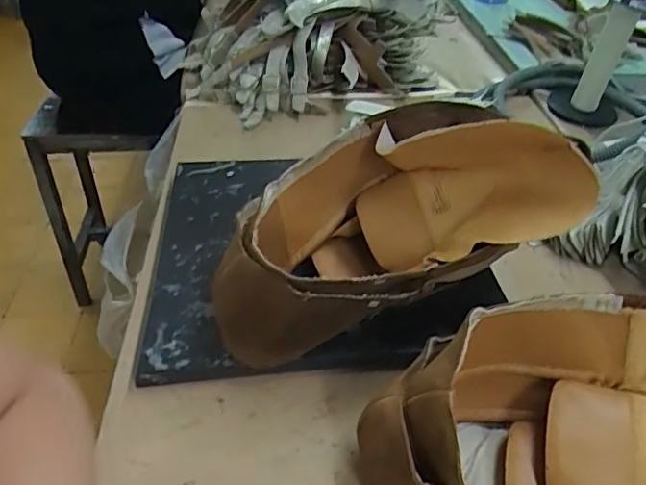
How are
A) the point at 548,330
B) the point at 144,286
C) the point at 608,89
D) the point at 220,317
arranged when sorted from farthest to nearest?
the point at 608,89 > the point at 144,286 > the point at 220,317 > the point at 548,330

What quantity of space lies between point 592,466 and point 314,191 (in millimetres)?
285

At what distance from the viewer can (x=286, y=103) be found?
2.672 feet

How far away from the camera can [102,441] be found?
1.308 ft

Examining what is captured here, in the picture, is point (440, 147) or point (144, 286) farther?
point (144, 286)

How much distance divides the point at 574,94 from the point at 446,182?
0.467m

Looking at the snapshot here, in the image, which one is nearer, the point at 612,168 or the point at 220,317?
the point at 220,317

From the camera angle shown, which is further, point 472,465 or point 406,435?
point 472,465

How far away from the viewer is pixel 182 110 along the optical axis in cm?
81.5

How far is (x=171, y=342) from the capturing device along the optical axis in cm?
45.1

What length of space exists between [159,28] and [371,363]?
36.37 inches

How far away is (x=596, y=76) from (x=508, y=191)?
445 millimetres

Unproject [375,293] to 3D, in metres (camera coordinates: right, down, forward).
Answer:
(0.037, 0.035, 0.401)

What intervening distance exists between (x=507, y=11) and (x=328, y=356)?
1035 mm

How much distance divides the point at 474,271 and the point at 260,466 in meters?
0.211

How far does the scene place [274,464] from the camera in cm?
39.8

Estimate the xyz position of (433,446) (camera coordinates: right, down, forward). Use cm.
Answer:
(6.1, 11.3, 31.6)

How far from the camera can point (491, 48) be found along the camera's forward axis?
105.5 centimetres

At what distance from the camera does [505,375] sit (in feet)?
1.325

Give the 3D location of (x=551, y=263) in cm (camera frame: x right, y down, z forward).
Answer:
(23.5, 2.1, 59.0)

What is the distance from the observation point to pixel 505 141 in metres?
0.409

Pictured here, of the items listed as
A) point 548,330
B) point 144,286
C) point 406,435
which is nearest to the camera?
point 406,435

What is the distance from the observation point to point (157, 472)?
1.287 feet
